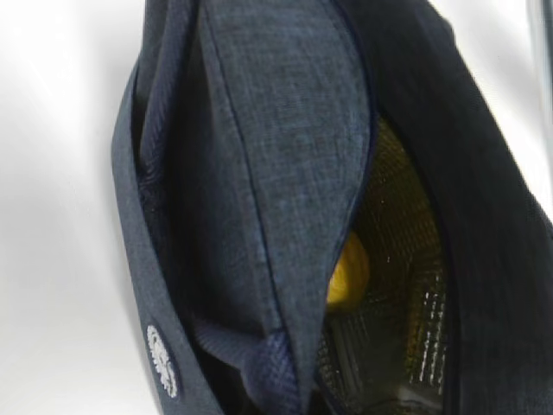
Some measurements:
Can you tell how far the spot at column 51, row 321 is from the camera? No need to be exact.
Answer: 10 inches
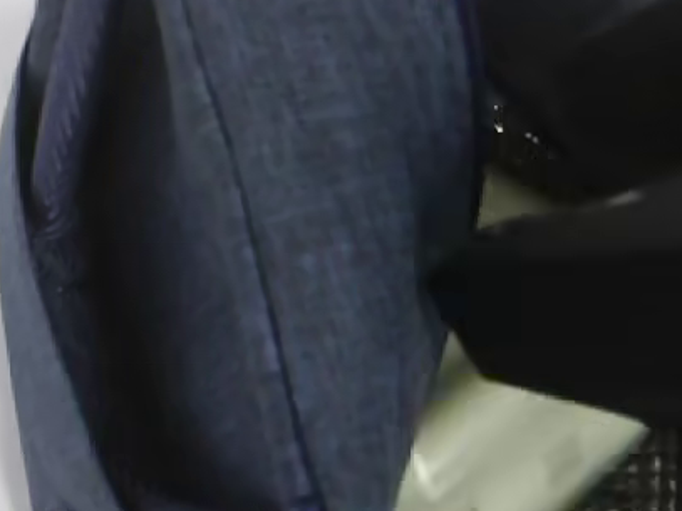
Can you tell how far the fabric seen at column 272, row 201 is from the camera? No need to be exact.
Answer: 4 inches
